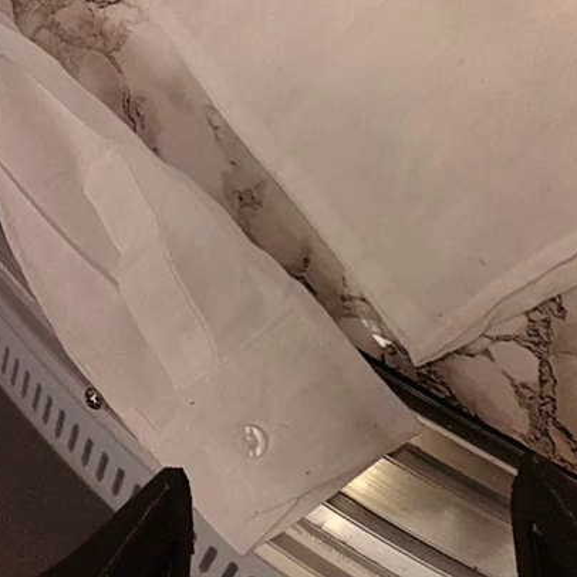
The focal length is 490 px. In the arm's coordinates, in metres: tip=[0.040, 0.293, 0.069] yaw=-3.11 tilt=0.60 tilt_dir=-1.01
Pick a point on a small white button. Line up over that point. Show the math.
Small white button: at (252, 441)
Going straight down, the gripper lands at: (403, 420)
Offset right in the picture ~ -0.051 m
Offset up in the picture ~ -0.011 m
Picture right, in the arm's axes = (cos(yaw), sin(yaw)) = (cos(-3.11), sin(-3.11)) = (-1.000, -0.032)
Picture up, in the arm's axes = (-sin(yaw), cos(yaw)) = (0.032, -1.000)
Move = offset right * picture right + offset up * picture up = -0.051 * (-1.000, -0.032) + (-0.011) * (0.032, -1.000) = (0.051, 0.013) m
Goal = tip + move = (0.040, 0.293) + (0.051, 0.013) = (0.091, 0.306) m
Distance to move = sqrt(0.051**2 + 0.013**2) = 0.053 m
Lined up before the move (within 0.02 m)? 0.053 >= 0.02, so no
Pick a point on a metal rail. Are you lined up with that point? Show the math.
Metal rail: at (454, 476)
Going straight down, the gripper lands at: (403, 420)
Offset right in the picture ~ 0.016 m
Offset up in the picture ~ -0.021 m
Picture right, in the arm's axes = (cos(yaw), sin(yaw)) = (cos(-3.11), sin(-3.11)) = (-1.000, -0.032)
Picture up, in the arm's axes = (-sin(yaw), cos(yaw)) = (0.032, -1.000)
Move = offset right * picture right + offset up * picture up = 0.016 * (-1.000, -0.032) + (-0.021) * (0.032, -1.000) = (-0.017, 0.020) m
Goal = tip + move = (0.040, 0.293) + (-0.017, 0.020) = (0.023, 0.313) m
Distance to move = sqrt((-0.017)**2 + 0.020**2) = 0.026 m
Lined up (within 0.02 m)? 0.026 >= 0.02, so no
